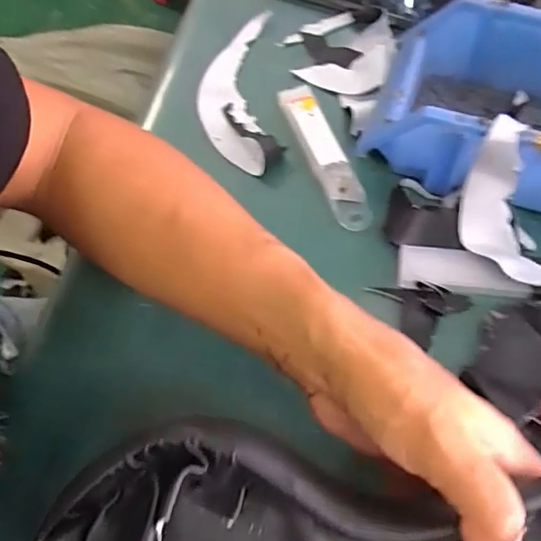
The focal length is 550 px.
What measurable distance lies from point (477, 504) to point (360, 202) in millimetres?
223

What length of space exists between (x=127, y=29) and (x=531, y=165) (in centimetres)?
90.7

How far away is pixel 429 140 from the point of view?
1.093ft

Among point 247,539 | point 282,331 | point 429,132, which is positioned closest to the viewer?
point 247,539

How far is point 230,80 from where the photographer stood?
1.423ft

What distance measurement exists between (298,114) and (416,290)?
0.519 ft

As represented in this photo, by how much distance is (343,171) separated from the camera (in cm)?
37.8

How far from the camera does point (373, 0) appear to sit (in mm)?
452

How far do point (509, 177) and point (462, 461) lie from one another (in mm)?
197

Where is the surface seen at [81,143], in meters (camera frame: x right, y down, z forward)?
(-0.096, -0.066, 0.285)

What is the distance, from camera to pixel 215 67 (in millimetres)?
444

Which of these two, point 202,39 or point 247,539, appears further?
point 202,39

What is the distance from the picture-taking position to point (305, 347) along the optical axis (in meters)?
0.25

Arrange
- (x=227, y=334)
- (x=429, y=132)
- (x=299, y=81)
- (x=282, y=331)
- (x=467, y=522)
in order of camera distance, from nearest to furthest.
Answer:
(x=467, y=522) < (x=282, y=331) < (x=227, y=334) < (x=429, y=132) < (x=299, y=81)

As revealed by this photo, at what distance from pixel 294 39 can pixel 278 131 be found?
4.40 inches

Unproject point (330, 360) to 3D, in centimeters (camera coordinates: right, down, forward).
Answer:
(2.6, 3.7, 23.5)

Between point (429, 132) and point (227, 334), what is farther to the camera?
point (429, 132)

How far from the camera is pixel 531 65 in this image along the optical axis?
383 mm

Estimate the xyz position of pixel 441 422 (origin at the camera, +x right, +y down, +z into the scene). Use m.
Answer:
(0.063, 0.055, 0.206)

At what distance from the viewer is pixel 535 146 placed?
303 millimetres

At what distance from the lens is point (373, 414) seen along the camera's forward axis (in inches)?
8.49

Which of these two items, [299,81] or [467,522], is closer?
[467,522]

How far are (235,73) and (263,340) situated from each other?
10.21 inches
